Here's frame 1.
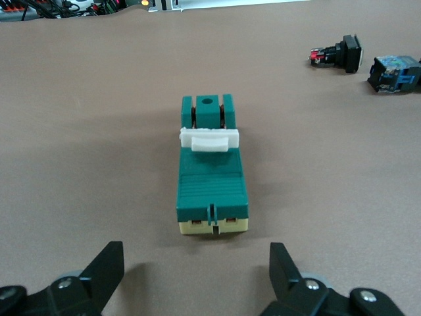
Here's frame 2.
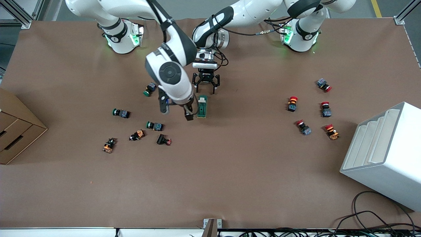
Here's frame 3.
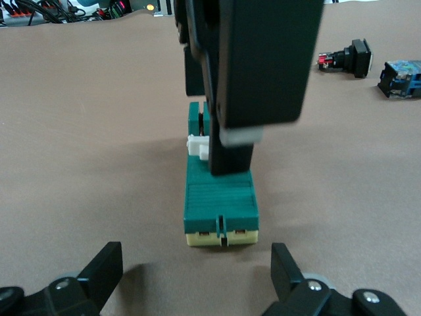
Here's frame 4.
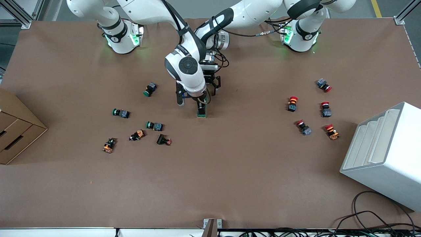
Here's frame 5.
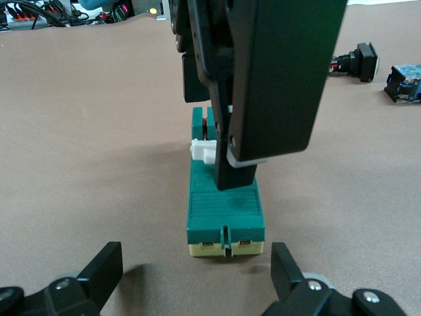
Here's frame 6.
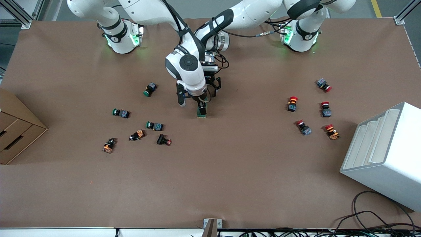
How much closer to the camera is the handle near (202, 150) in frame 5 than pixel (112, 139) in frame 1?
9.6 centimetres.
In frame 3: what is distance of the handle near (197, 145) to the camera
16.0 centimetres.
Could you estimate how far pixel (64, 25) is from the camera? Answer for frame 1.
57.9 centimetres.
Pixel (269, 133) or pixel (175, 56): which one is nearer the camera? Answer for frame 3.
Pixel (269, 133).
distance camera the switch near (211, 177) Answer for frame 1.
16.5 centimetres.
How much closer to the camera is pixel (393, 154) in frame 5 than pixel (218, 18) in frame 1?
34.2 centimetres.
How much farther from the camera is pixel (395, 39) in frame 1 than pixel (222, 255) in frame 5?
26.3 centimetres.
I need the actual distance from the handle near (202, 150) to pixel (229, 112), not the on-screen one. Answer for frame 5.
4.3 centimetres.
